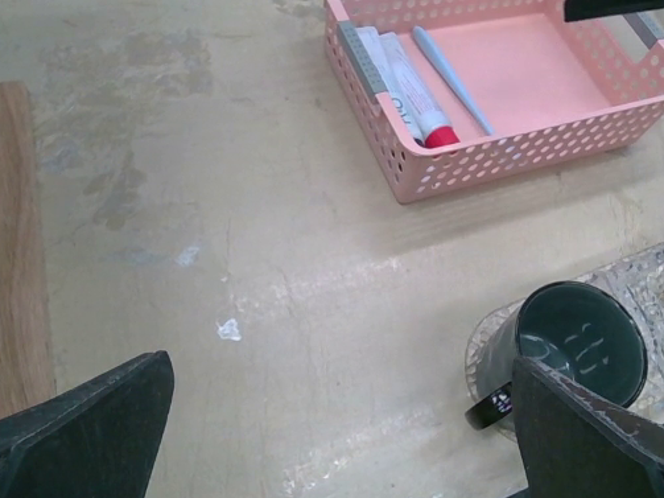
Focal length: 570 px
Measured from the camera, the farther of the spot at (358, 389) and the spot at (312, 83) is the spot at (312, 83).
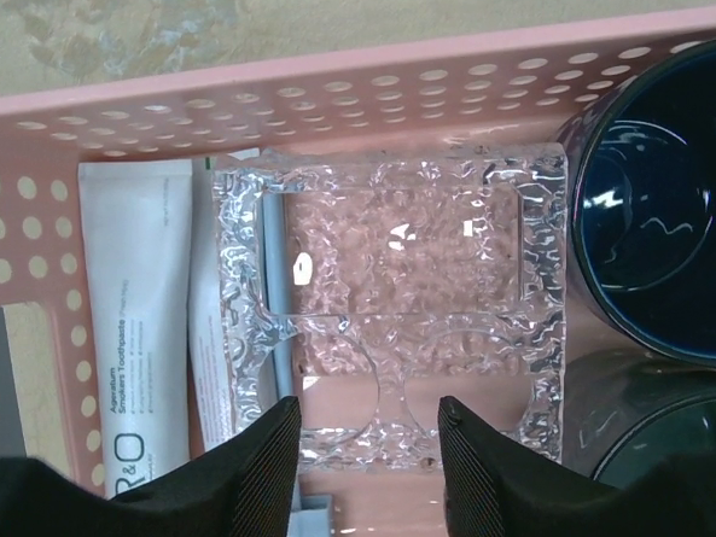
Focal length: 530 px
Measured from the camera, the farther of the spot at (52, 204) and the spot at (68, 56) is the spot at (68, 56).
